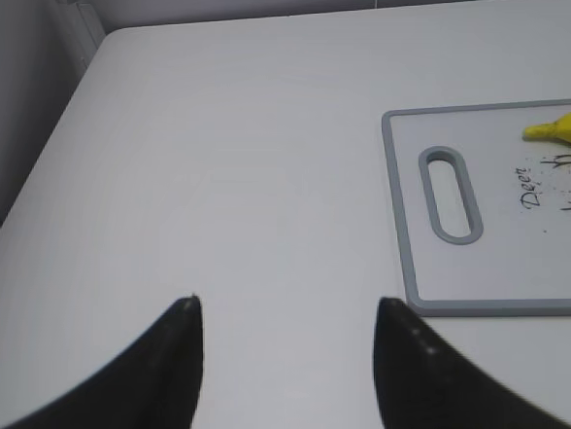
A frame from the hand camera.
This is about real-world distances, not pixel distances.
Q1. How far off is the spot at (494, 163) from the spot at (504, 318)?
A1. 15.0cm

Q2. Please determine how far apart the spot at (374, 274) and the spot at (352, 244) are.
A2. 3.3cm

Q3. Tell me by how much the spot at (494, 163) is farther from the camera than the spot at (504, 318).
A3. 8.5cm

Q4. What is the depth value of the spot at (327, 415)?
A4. 31.4cm

